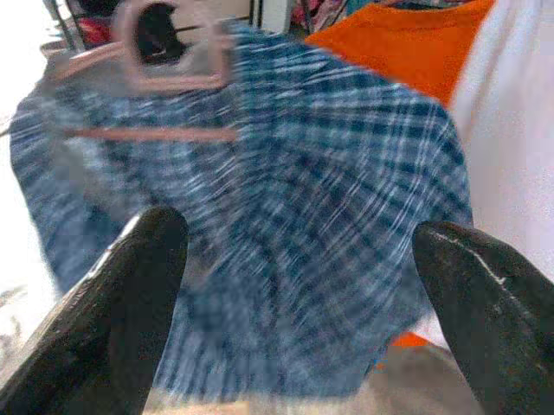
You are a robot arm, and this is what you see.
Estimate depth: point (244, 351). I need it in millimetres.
I'd say 335 mm.
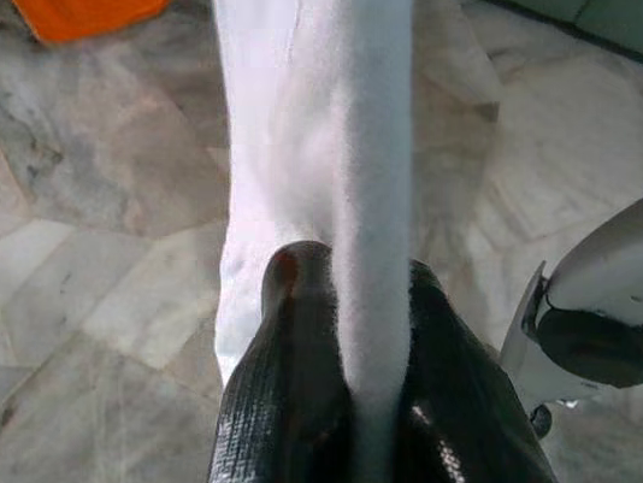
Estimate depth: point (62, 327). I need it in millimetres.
I'd say 708 mm.
